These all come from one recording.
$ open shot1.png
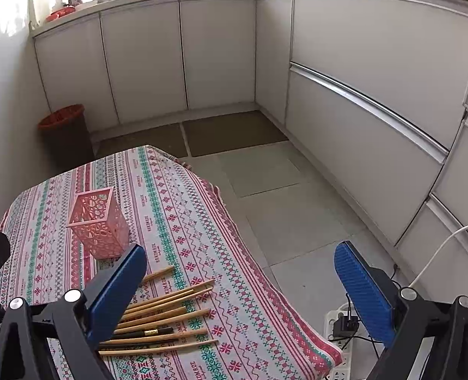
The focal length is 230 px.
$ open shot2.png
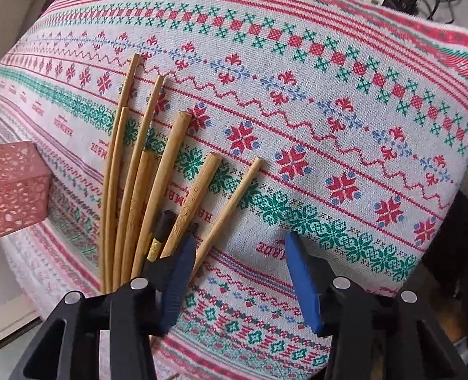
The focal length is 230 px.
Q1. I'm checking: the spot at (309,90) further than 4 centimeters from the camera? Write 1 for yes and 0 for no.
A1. 1

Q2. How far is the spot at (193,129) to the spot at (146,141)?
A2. 3.5 centimeters

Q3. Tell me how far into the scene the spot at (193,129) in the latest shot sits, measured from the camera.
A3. 12.4 centimeters

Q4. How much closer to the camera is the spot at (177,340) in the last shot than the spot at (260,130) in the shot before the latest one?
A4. 106.4 centimeters

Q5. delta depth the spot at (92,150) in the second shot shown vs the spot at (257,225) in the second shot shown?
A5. 3.1 centimeters

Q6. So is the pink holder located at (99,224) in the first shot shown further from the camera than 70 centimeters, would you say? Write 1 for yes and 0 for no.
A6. 0

